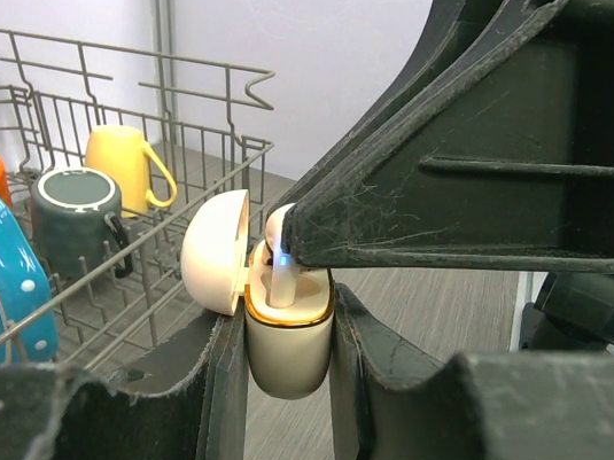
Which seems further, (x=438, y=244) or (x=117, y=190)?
(x=117, y=190)

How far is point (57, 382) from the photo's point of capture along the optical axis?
0.033 meters

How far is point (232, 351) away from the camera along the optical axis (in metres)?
0.091

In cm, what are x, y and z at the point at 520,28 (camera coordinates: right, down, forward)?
(4.6, -4.4, 9.8)

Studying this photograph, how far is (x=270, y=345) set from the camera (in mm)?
106

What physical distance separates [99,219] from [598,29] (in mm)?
430

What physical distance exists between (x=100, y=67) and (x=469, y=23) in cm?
79.1

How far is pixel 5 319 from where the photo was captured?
0.269 m

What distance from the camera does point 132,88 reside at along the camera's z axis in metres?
0.850

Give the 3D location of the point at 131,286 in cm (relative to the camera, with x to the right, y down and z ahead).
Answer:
(-19.7, 6.3, 50.0)

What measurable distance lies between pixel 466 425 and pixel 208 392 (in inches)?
1.88

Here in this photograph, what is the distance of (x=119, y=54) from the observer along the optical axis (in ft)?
2.626

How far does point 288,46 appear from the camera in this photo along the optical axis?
774 millimetres

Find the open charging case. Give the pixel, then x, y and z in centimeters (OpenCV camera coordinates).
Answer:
(285, 364), at (-0.5, 3.2, 10.8)

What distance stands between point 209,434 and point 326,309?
0.147ft

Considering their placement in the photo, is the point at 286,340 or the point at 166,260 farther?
the point at 166,260

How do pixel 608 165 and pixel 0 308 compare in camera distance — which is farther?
pixel 0 308

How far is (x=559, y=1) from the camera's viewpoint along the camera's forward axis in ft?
0.319
